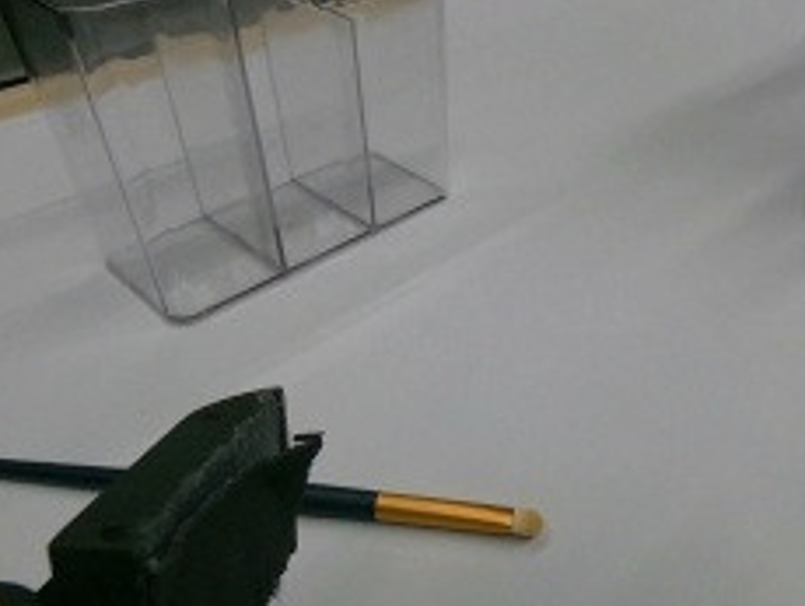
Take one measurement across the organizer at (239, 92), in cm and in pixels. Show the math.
Real span ≈ 13.3 cm
Edges: (61, 141), (446, 141)
Span in pixels = 446 − 61 = 385 px
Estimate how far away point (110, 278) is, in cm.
27.2
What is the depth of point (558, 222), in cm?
30.8
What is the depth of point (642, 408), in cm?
23.1
